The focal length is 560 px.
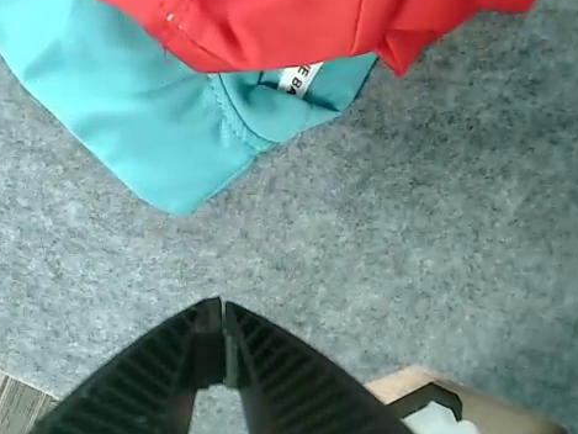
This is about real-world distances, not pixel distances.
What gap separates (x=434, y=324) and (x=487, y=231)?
0.042m

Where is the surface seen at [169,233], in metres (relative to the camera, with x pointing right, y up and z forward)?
(-0.048, -0.007, 0.219)

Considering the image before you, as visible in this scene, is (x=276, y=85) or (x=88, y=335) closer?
(x=276, y=85)

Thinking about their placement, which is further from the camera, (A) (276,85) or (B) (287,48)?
(A) (276,85)

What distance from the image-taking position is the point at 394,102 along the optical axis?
20.4 cm

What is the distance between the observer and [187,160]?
0.614 feet

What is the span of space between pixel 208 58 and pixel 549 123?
0.438 ft

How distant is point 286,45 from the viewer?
139 millimetres

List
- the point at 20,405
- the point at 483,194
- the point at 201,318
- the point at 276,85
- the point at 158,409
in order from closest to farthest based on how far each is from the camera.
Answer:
the point at 158,409 → the point at 201,318 → the point at 276,85 → the point at 483,194 → the point at 20,405

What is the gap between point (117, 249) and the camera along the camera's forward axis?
22.1 centimetres

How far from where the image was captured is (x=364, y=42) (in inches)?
5.85

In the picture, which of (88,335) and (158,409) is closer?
(158,409)

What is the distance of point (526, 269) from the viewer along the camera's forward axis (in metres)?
0.219

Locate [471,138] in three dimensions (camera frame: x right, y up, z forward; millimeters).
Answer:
(66, 28, 207)

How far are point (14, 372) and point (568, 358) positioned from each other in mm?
232

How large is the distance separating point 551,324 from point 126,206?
0.569ft

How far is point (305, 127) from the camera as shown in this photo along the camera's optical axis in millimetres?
191

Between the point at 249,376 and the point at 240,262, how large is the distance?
118mm

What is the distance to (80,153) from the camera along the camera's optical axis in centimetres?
21.0

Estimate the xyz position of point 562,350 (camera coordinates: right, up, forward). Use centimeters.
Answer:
(10.8, -5.3, 22.8)

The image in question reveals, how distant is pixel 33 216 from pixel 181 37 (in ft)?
0.412

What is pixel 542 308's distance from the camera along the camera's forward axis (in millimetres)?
224

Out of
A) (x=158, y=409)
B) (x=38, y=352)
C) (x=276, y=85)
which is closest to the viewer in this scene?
(x=158, y=409)
